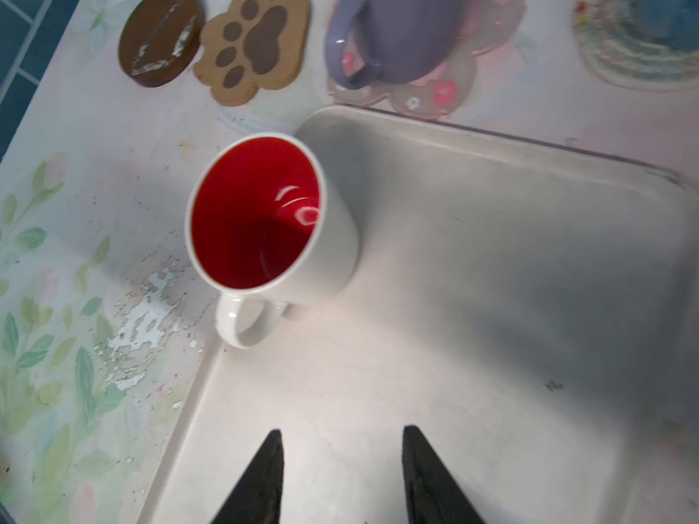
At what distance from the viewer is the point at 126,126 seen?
1.075ft

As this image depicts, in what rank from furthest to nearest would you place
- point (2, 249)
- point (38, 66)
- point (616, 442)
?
1. point (38, 66)
2. point (2, 249)
3. point (616, 442)

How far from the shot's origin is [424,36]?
204 millimetres

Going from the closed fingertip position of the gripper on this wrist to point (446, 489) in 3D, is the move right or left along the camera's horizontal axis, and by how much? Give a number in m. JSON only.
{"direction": "right", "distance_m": 0.027}

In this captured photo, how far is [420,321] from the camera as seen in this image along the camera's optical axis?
204 millimetres

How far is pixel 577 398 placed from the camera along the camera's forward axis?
6.84 inches

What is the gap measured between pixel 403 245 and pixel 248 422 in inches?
6.79

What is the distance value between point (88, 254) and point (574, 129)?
1.461ft

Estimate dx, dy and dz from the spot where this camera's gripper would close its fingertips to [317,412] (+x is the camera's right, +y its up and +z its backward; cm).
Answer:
(-1.9, -4.8, -11.7)

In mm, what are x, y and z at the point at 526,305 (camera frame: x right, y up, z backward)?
(111, -26, -190)

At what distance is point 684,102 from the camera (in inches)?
7.63

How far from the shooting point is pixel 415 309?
20.6 cm

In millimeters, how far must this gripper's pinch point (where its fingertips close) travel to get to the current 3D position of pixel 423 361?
119

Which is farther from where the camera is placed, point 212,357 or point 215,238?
point 212,357

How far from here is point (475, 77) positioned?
0.232 meters

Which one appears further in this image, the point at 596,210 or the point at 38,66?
the point at 38,66

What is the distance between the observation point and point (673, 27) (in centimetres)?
17.5

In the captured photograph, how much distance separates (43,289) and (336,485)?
1.199ft

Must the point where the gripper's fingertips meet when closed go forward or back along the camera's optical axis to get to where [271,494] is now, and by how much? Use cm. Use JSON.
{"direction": "back", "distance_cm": 1.9}

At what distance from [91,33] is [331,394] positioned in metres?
0.509

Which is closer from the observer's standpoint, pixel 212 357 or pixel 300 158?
pixel 300 158

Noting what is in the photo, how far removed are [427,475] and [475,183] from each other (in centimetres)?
18.7

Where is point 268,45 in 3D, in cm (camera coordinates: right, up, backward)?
(-7.7, 19.2, -28.7)

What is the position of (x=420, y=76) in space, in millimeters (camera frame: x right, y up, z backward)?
(56, 137, -241)

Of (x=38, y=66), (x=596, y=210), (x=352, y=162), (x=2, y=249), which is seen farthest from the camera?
(x=38, y=66)

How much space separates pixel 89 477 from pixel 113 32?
0.463m

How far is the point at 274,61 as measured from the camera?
11.05 inches
